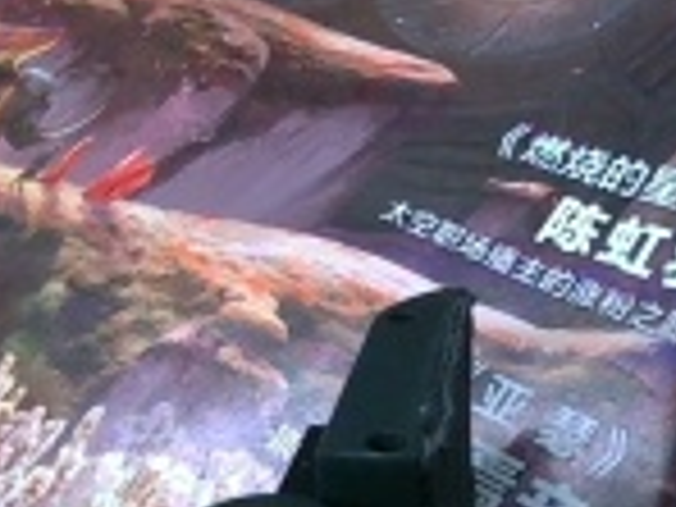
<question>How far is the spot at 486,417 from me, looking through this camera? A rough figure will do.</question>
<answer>10 cm.</answer>
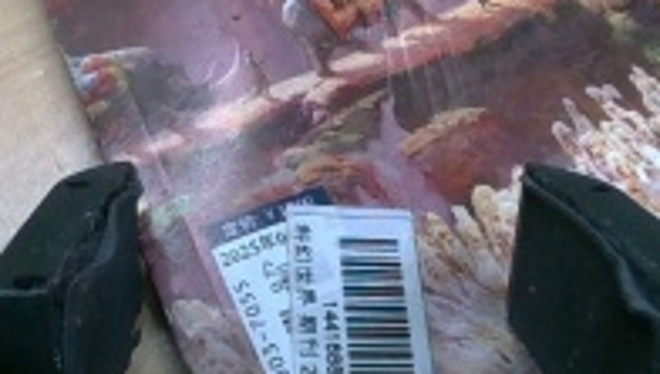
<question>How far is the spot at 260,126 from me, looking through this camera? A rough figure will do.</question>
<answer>10 cm.</answer>
